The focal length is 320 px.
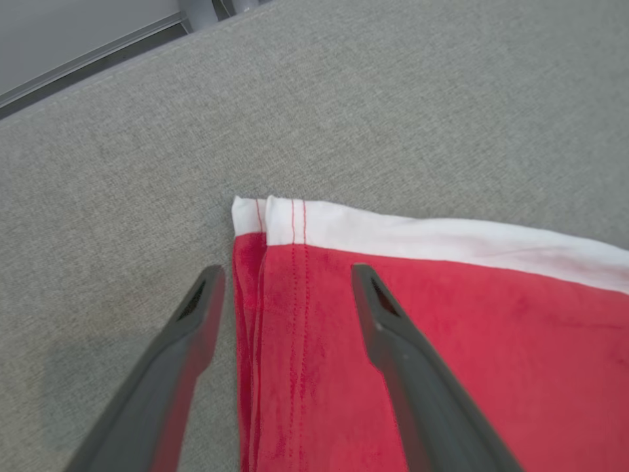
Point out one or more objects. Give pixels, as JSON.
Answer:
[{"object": "garment", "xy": [466, 340]}]

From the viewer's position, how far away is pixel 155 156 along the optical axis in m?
0.16

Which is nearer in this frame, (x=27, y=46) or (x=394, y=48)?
(x=394, y=48)

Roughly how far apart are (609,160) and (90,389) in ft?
1.21

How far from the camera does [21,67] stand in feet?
1.07

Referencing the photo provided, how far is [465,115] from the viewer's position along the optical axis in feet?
0.72

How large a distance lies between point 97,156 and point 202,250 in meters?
0.07

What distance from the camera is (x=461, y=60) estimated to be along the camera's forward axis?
0.22 m

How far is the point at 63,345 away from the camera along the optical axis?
138 mm

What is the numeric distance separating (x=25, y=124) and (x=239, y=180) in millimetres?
101

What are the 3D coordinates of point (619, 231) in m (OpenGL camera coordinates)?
(0.228, 0.003, -0.247)

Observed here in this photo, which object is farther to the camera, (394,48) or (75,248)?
(394,48)

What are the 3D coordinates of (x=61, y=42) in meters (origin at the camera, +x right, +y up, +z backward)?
(-0.289, 0.222, -0.337)

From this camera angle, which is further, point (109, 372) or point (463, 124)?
point (463, 124)

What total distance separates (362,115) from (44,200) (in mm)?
175

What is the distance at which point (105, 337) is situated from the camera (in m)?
0.14

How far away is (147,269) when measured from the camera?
152 mm

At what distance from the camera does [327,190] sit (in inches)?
7.20
